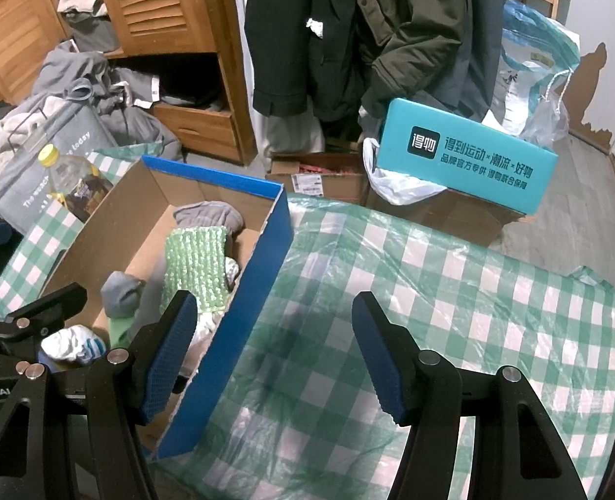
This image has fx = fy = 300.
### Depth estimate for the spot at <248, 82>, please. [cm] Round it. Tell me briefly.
The distance from the camera to the spot at <248, 82> is 64 cm.

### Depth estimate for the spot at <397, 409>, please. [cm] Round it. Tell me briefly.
The distance from the camera to the spot at <397, 409> is 7 cm.

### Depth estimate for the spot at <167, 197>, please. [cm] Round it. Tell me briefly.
The distance from the camera to the spot at <167, 197> is 44 cm.

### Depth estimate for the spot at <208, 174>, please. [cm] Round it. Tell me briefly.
The distance from the camera to the spot at <208, 174> is 34 cm.

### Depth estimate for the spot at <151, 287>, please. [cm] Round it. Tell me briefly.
The distance from the camera to the spot at <151, 287> is 32 cm.

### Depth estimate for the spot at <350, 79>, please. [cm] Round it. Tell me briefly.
The distance from the camera to the spot at <350, 79> is 52 cm.

